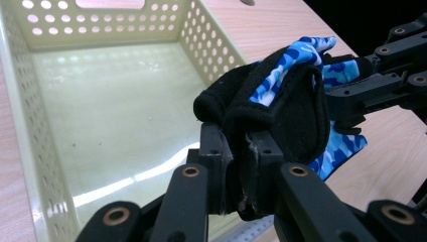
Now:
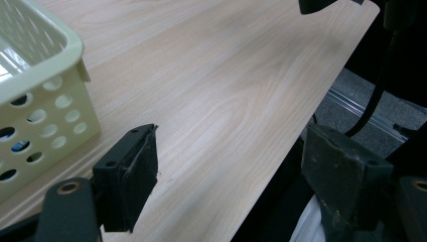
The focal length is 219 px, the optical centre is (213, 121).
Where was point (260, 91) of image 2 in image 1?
[355, 194]
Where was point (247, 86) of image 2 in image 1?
[347, 186]
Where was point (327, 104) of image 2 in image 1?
hidden
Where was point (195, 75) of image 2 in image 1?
hidden
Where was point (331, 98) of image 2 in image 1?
hidden
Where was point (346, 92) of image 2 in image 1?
hidden
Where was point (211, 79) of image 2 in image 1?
hidden
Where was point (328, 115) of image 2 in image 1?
hidden
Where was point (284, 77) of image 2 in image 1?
[371, 188]
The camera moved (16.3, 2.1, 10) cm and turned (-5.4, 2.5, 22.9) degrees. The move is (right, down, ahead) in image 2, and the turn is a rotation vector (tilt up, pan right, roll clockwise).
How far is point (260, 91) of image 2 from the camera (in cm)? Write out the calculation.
Same point in image 1: (355, 194)
Lens distortion: small
Corrected for the turn = (355, 194) rotated by (5.4, -2.5, -22.9) degrees = (352, 115)
Parallax in x = 352 - 260 = 92 px
Pixels from centre = 352 - 213 = 139 px
Depth = (focal length · move right - pixels from centre · move ahead) / parallax = (219 · 16.3 - 139 · 10) / 92 = (3569.7 - 1390) / 92 = 2179.7 / 92 = 23.7 cm
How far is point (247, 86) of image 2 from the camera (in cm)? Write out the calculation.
Same point in image 1: (347, 186)
Lens distortion: small
Corrected for the turn = (347, 186) rotated by (5.4, -2.5, -22.9) degrees = (343, 111)
Parallax in x = 343 - 247 = 96 px
Pixels from centre = 343 - 213 = 130 px
Depth = (focal length · move right - pixels from centre · move ahead) / parallax = (219 · 16.3 - 130 · 10) / 96 = (3569.7 - 1300) / 96 = 2269.7 / 96 = 23.6 cm
